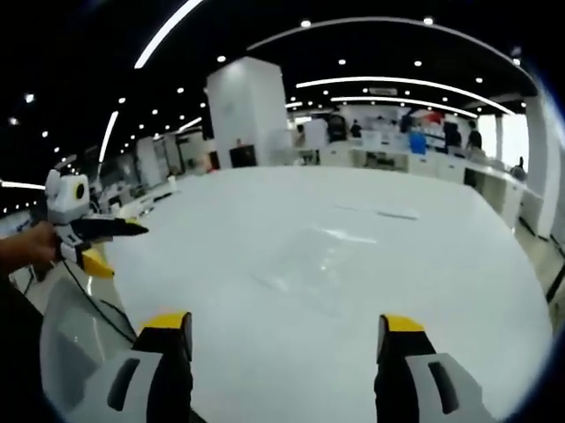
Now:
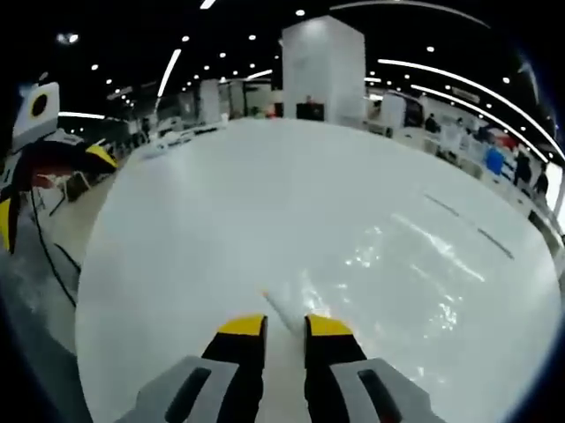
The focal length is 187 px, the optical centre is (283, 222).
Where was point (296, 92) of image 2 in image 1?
[226, 138]
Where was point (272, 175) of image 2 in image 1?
[233, 224]
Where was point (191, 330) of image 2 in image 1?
[225, 302]
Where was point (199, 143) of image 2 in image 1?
[164, 208]
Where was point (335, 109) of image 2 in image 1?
[264, 147]
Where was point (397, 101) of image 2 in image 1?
[318, 123]
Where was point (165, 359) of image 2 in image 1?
[218, 320]
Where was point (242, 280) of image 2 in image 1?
[240, 276]
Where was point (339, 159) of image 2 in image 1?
[272, 200]
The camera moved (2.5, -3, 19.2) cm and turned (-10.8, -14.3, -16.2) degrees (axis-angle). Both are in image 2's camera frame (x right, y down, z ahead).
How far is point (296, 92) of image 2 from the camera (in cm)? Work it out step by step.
Same point in image 1: (226, 138)
Lens distortion: too large to triangulate
Estimated depth ≈ 192.2 cm
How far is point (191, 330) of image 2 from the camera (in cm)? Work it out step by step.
Same point in image 1: (225, 302)
Lens distortion: too large to triangulate
Estimated depth ≈ 11.5 cm
